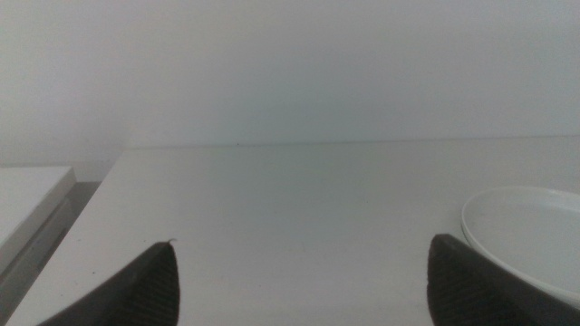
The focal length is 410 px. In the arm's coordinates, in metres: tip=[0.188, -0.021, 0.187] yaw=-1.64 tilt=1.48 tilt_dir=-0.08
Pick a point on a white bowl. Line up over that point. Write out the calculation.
White bowl: pixel (530, 236)
Spot straight below the gripper: below the image
Error right in the image ≈ 0.242 m
Error up in the image ≈ 0.239 m
Image right, in the arm's axes = (cos(yaw), sin(yaw)) = (cos(-1.64), sin(-1.64)) = (-0.069, -0.998)
Image up, in the arm's axes = (-sin(yaw), cos(yaw)) = (0.998, -0.069)
Move = error right · image right + error up · image up = 0.242 · (-0.069, -0.998) + 0.239 · (0.998, -0.069) = (0.222, -0.258) m
Target = tip + move = (0.188, -0.021) + (0.222, -0.258) = (0.410, -0.279) m
Length of the move = √(0.222² + (-0.258)²) = 0.340 m
Lined up before the move (within 0.02 m)? 0.340 ≥ 0.02, so no
